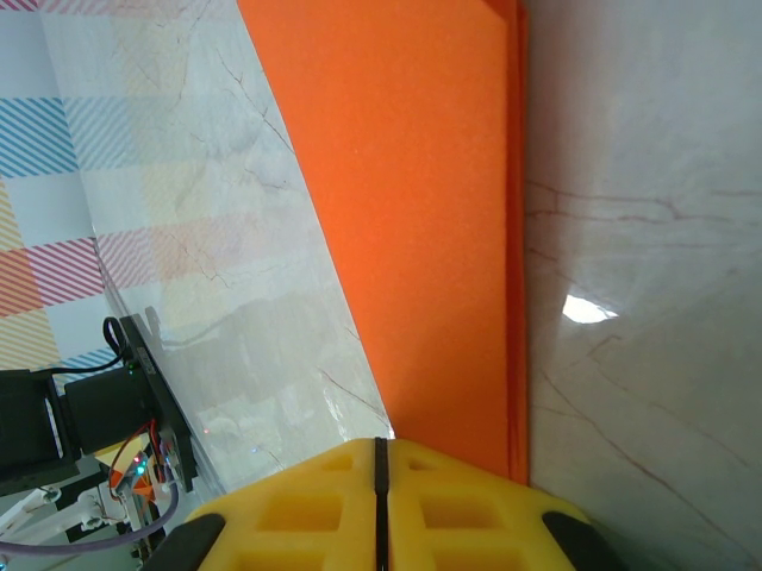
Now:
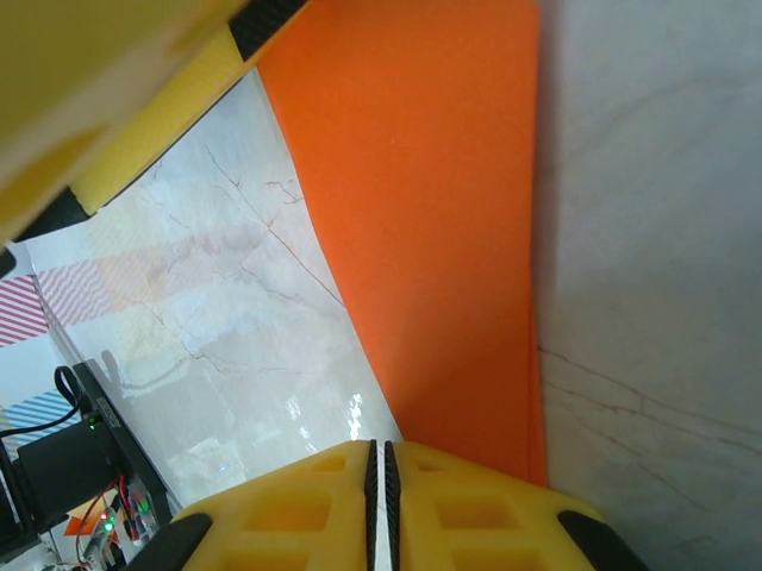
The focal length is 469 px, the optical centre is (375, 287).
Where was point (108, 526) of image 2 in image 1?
[140, 469]
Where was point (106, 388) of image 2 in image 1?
[147, 339]
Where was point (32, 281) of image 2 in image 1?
[92, 243]
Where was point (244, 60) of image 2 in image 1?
moved
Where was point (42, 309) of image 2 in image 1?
[100, 271]
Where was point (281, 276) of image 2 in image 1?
[274, 166]
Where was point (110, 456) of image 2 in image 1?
[145, 401]
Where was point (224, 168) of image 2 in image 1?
[230, 66]
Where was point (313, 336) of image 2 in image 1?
[298, 222]
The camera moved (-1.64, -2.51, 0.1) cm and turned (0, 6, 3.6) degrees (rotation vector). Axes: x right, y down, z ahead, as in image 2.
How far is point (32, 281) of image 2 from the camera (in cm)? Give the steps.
Same point in image 1: (92, 243)
Lens distortion: small
With the camera's turn undone = (92, 243) rotated by (0, -6, -3.6) degrees = (18, 261)
Parallax in y = 261 − 281 = -20 px
Pixels from centre = 261 − 287 = -26 px
Depth = (focal length × move down − pixels from centre × move ahead) ÷ parallax = (469 × (-2.51) − (-26) × 0.1) ÷ (-20) = (-1177.19 − (-2.6)) ÷ (-20) = -1174.59 ÷ (-20) = 58.7 cm
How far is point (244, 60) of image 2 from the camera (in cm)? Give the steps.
Same point in image 1: it moved, so can't triangulate
Depth by eye ≈ 7.1 cm
